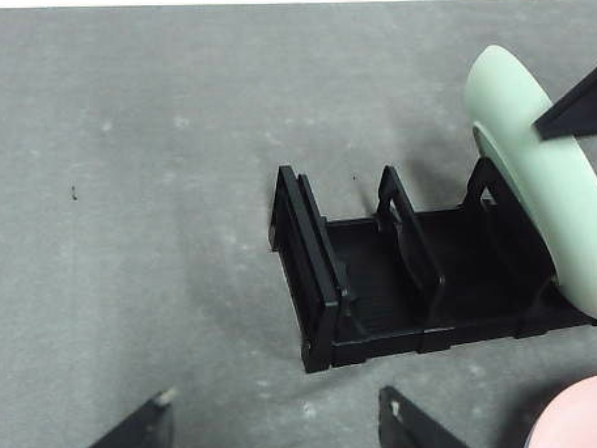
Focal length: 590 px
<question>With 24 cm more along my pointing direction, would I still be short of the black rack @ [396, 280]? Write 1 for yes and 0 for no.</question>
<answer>1</answer>
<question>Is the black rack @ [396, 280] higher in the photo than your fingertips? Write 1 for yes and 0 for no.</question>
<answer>1.</answer>
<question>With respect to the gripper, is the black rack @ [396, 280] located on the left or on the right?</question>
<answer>Hmm, right.</answer>
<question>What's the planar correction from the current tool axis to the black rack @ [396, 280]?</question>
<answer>You'd move 8.9 cm right and 9.8 cm down.</answer>
